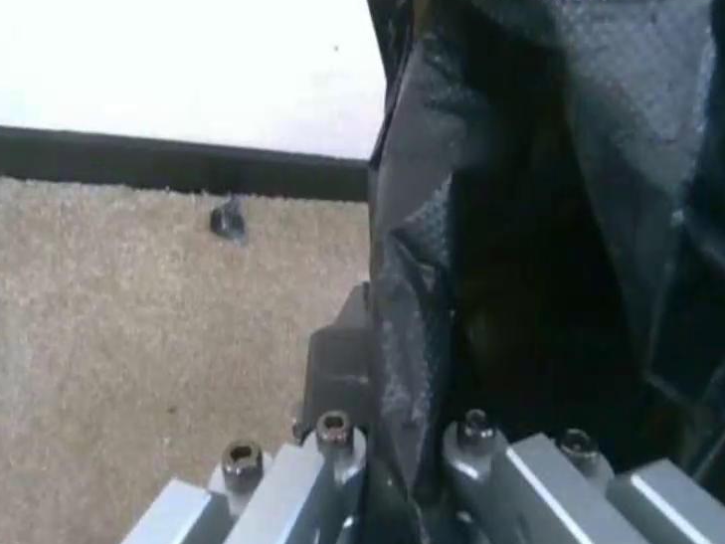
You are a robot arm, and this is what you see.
Query: Please report the distance between the lens and the surface at (11, 365).
(a) 72.4 centimetres
(b) 43.2 centimetres
Result: (b) 43.2 centimetres
Query: The surface at (359, 38) or the surface at (342, 123): which one is farther away from the camera?
(a) the surface at (342, 123)
(b) the surface at (359, 38)
Result: (a) the surface at (342, 123)
Query: Need depth of the surface at (199, 453) from the camera.
(a) 45.0 centimetres
(b) 77.2 centimetres
Result: (a) 45.0 centimetres
Query: What's the range from the camera to the surface at (324, 45)?
(a) 47.0 centimetres
(b) 30.4 centimetres
Result: (a) 47.0 centimetres
Query: Now find how far the surface at (359, 38) is from the surface at (11, 365).
(a) 40.2 centimetres
(b) 57.3 centimetres
Result: (a) 40.2 centimetres
Query: How far is the surface at (239, 377) from where the picture was taken?
(a) 33.6 centimetres
(b) 49.2 centimetres
Result: (b) 49.2 centimetres
